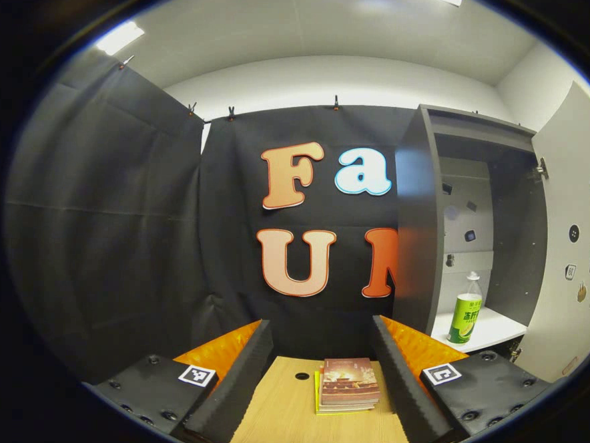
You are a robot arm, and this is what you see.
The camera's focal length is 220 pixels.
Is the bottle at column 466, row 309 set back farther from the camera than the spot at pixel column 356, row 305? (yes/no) No
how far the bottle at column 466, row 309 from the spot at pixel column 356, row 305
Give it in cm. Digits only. 49.7
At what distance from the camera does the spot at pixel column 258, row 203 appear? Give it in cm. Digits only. 94.1
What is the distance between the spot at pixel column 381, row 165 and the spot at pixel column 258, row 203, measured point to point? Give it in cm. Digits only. 56.7
